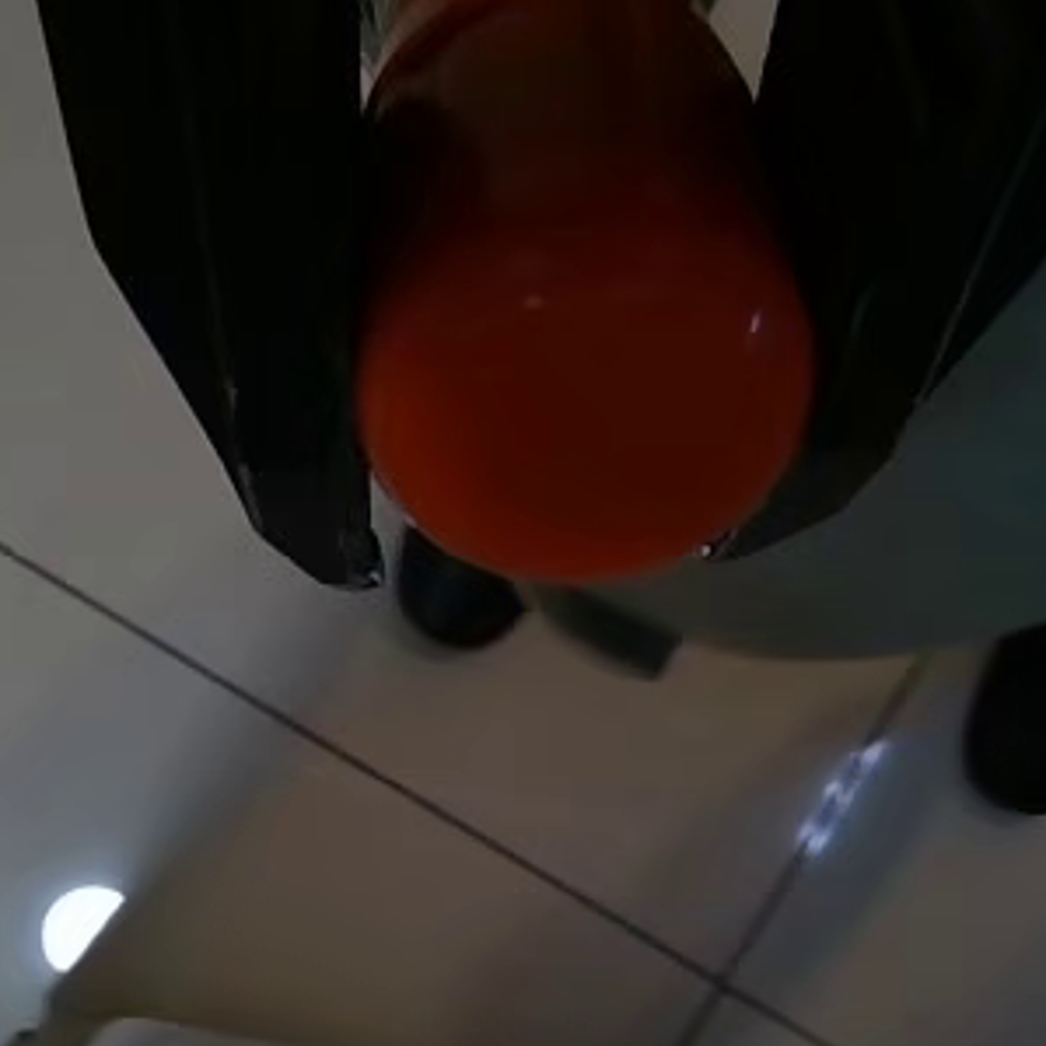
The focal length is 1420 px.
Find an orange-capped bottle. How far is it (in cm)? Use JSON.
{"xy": [585, 376], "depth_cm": 7.3}
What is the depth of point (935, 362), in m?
0.08
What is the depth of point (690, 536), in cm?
7.8
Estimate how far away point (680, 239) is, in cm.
7.1
